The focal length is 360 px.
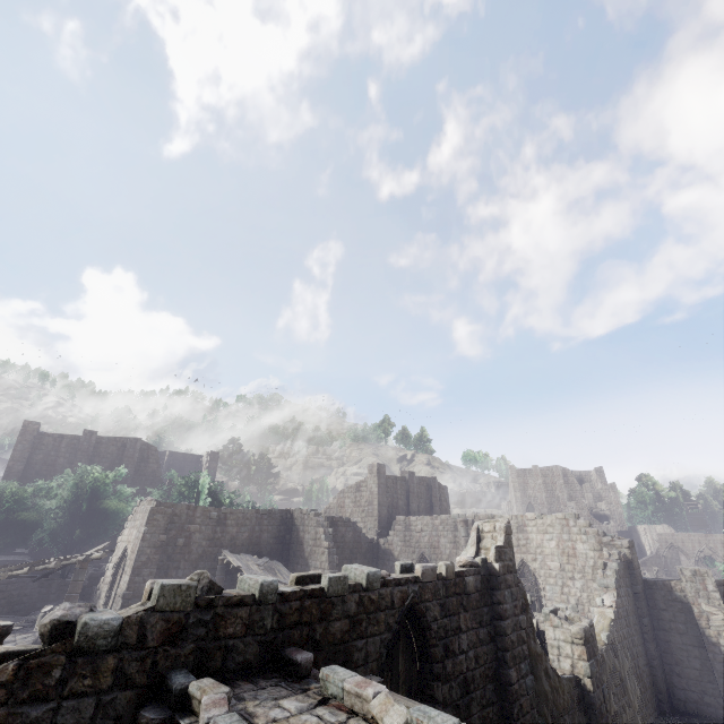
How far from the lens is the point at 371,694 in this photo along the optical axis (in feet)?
14.5

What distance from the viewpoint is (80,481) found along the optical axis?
100ft

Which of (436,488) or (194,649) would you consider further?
(436,488)

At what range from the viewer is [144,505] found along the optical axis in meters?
23.5

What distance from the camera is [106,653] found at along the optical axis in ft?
15.0

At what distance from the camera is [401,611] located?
8.03 metres

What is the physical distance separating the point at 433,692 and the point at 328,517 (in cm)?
2365

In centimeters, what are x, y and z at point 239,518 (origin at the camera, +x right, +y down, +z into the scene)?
(-869, 1109, 2562)

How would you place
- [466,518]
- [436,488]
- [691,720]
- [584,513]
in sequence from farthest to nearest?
1. [584,513]
2. [436,488]
3. [466,518]
4. [691,720]

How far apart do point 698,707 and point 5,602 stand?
3981 cm

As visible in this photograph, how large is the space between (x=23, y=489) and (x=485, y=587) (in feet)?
115

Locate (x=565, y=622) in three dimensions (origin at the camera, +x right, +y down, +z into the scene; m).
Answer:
(7.65, 9.83, 13.64)

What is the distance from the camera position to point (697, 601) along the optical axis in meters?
18.8

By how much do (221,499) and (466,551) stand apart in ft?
107

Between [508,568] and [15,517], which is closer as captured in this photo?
[508,568]

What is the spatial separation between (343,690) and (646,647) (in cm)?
2281

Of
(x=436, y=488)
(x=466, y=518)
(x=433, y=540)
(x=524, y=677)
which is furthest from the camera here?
(x=436, y=488)

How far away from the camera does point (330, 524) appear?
30.7m

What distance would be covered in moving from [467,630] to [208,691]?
7.57m

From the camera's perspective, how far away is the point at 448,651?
879cm

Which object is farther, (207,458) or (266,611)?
(207,458)

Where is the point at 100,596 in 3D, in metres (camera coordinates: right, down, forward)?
(-17.19, 15.41, 23.77)

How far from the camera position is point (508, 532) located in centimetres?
1184
